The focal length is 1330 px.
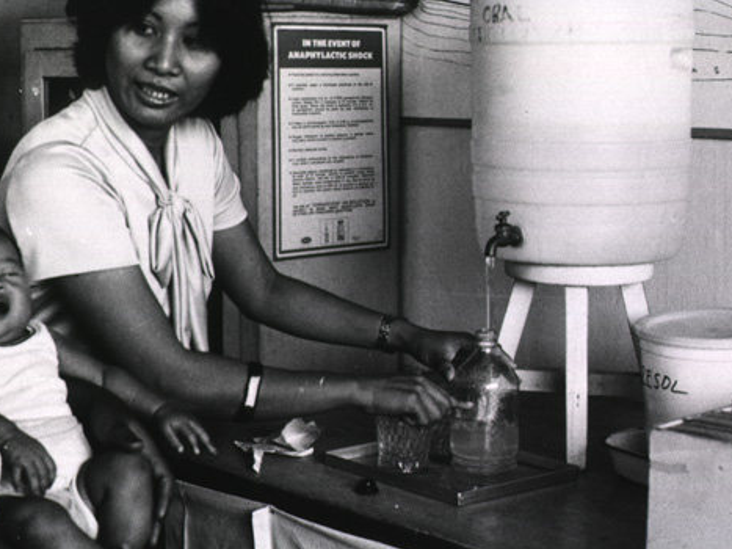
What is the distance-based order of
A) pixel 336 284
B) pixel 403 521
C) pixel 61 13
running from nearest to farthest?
pixel 403 521, pixel 336 284, pixel 61 13

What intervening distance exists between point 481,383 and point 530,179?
363 millimetres

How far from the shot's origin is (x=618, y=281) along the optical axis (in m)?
2.32

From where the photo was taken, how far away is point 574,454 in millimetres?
2328

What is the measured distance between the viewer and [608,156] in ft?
7.22

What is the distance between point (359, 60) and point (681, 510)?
1823mm

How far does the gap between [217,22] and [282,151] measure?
0.51 m

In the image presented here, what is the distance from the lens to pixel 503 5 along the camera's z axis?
2.23 meters

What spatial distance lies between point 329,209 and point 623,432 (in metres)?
1.17

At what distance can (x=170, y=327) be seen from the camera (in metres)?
2.50

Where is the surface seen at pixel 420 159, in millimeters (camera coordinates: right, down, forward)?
(140, -293, 3389)

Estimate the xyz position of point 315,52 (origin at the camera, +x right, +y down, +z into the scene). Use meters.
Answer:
(-0.12, -0.52, 3.14)

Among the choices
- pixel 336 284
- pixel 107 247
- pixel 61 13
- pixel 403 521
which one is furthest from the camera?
pixel 61 13

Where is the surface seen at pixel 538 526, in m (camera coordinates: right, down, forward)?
(0.26, 0.38, 2.02)

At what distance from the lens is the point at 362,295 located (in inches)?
133

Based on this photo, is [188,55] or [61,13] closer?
[188,55]

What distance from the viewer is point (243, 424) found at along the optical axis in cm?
264

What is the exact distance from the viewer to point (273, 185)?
3.10 m

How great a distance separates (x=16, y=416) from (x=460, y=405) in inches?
30.5

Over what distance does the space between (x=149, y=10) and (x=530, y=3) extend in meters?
0.80

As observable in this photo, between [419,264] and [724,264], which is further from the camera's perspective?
[419,264]

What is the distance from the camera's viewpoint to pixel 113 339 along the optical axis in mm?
2473

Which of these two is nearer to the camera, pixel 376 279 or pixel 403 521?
pixel 403 521
